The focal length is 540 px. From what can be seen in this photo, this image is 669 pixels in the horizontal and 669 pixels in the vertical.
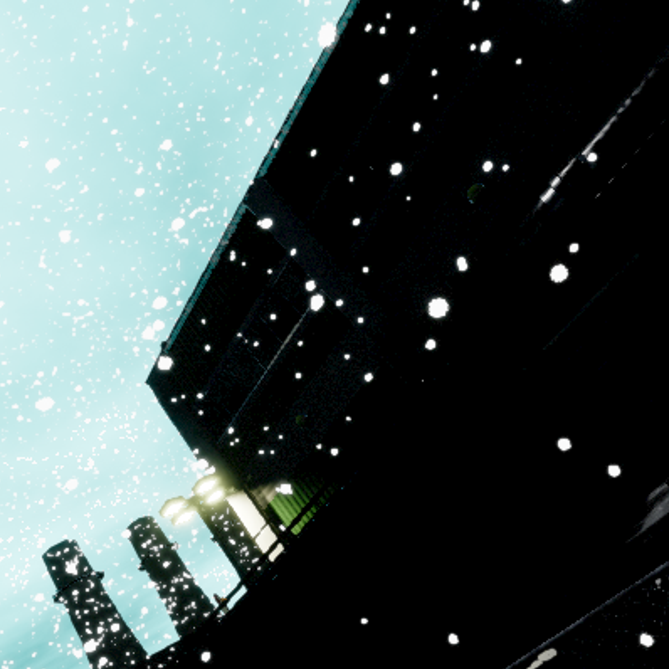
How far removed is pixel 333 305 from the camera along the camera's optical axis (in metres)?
15.9

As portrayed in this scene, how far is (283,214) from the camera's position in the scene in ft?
55.0

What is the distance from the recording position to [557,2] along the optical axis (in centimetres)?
1220

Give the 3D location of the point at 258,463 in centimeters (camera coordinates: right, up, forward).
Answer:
(-255, -435, 1768)

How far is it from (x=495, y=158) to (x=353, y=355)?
6141mm

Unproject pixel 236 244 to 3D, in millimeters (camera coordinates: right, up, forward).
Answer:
(-3173, 2811, 18234)

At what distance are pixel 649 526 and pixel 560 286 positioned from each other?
6718 mm

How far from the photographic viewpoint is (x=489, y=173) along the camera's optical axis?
13188mm

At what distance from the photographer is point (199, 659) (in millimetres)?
11614

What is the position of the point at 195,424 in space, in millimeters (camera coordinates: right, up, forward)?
(-4945, -3288, 19203)

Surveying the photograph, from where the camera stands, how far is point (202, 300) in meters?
19.2

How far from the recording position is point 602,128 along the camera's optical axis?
10.4 meters

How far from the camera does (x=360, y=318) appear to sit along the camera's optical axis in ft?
47.7

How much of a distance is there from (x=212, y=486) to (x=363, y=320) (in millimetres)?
8154

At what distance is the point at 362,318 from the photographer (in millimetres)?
14536
